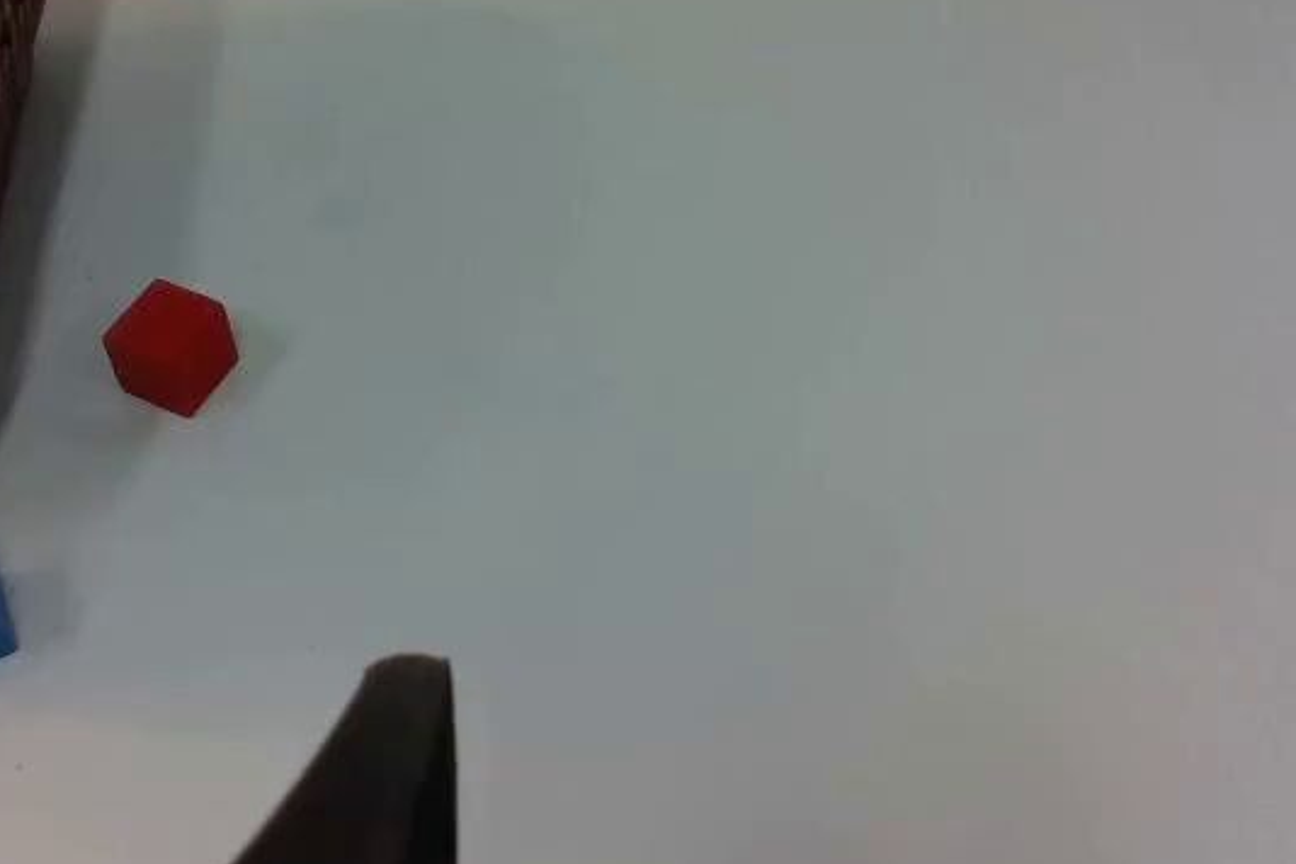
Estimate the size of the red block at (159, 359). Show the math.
Actual size: about 4.3 cm
Edge pixels: (131, 395), (209, 299)
Apparent size = sqrt((209 - 131)^2 + (395 - 299)^2) = 124 px
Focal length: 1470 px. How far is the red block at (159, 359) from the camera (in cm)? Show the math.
Distance from the camera = focal length * actual size / apparent size = 1470 * 4.3 / 124 = 51.0 cm
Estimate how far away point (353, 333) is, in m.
0.517
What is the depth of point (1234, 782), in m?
0.402
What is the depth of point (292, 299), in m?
0.528
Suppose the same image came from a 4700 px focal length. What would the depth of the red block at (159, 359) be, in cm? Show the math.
Distance from the camera = focal length * actual size / apparent size = 4700 * 4.3 / 124 = 163.0 cm
